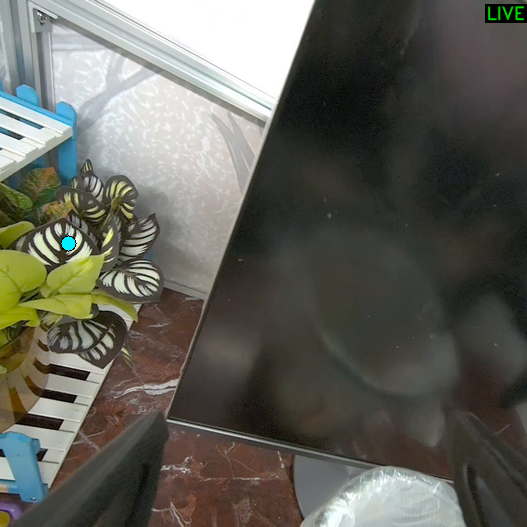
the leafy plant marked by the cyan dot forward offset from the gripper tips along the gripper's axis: 16.6 centimeters
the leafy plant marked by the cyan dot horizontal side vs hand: Left
